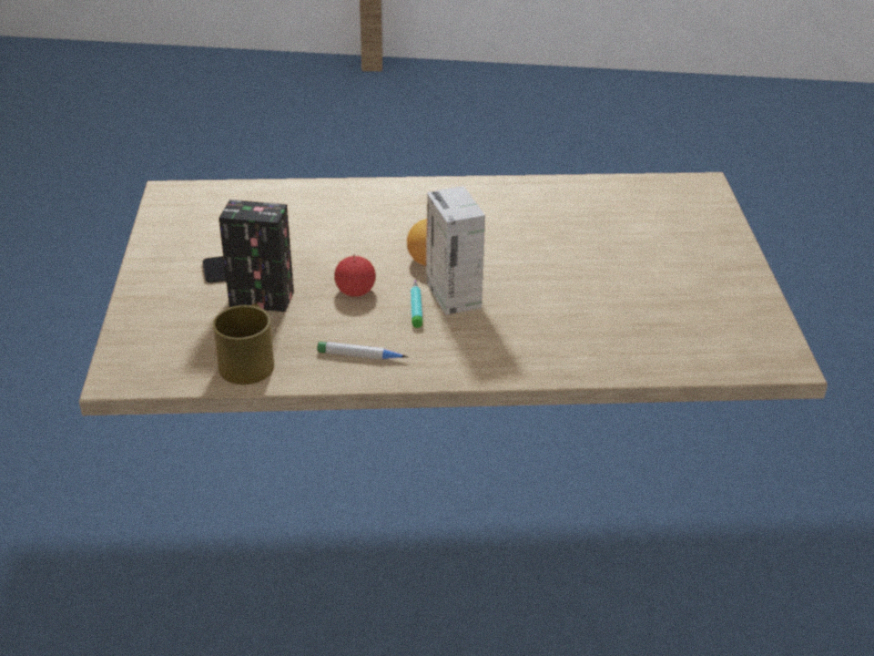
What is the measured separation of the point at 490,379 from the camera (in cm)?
170.0

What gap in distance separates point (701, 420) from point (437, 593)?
32.63 inches

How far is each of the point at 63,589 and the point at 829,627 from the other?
1531 mm

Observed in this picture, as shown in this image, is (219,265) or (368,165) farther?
(368,165)

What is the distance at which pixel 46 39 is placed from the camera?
15.097ft

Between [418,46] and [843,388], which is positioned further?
[418,46]

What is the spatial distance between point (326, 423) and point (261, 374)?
110.4 centimetres

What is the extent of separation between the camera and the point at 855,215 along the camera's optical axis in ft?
11.708

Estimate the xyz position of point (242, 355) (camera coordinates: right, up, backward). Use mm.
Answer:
(-275, -39, -1654)

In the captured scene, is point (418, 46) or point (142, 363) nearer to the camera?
point (142, 363)

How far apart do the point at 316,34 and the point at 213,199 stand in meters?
2.529

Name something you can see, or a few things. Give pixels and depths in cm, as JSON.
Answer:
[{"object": "mug", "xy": [246, 352], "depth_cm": 165.2}, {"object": "marker", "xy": [357, 351], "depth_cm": 172.9}]

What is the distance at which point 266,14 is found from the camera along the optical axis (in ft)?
14.599

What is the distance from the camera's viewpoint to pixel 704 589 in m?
2.376

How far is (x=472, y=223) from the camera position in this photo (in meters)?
1.743

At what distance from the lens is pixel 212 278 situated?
1890 millimetres

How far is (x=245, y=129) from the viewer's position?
3.994 metres

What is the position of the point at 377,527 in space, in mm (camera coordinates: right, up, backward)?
(-128, -428, -2507)
